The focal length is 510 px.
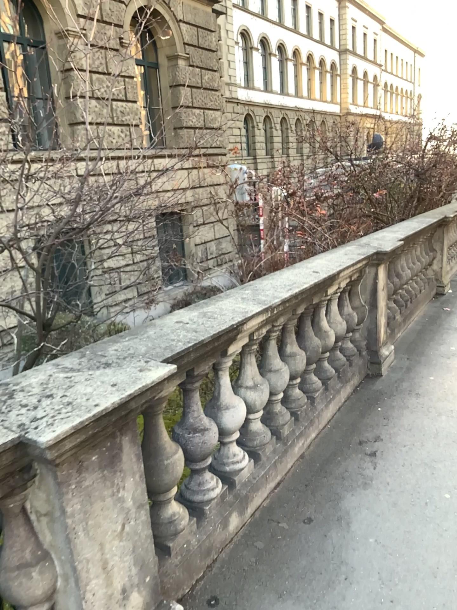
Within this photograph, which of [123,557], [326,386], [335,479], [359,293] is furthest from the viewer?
[359,293]

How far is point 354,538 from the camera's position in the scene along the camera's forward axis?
90.7 inches

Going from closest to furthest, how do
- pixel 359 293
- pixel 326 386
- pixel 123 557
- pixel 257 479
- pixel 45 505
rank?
pixel 45 505, pixel 123 557, pixel 257 479, pixel 326 386, pixel 359 293

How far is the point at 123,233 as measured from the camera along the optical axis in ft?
7.50

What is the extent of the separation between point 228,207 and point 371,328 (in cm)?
167

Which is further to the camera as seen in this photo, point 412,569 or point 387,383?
point 387,383

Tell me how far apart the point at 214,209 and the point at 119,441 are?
80.0 inches

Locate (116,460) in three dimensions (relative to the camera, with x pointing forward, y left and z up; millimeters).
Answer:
(1532, 333, -485)

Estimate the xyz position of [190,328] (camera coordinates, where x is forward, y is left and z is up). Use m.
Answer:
(1.96, 0.14, -0.12)

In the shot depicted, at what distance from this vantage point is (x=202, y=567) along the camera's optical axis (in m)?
2.12

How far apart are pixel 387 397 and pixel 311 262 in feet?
4.00

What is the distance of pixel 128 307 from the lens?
243cm

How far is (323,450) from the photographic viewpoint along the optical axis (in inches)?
120

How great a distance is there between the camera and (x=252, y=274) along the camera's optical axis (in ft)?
13.6

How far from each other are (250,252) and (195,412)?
2.28 m

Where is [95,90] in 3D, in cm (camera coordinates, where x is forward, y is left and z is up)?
(213, 55, 87)

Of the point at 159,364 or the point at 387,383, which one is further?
the point at 387,383

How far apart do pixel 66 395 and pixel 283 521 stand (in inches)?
59.1

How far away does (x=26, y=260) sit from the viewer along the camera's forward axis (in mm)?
2039

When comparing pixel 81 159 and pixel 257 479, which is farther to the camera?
pixel 257 479

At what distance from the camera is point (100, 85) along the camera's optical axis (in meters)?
2.15

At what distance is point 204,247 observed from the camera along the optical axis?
3.16 meters

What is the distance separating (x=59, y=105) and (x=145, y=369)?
1204mm
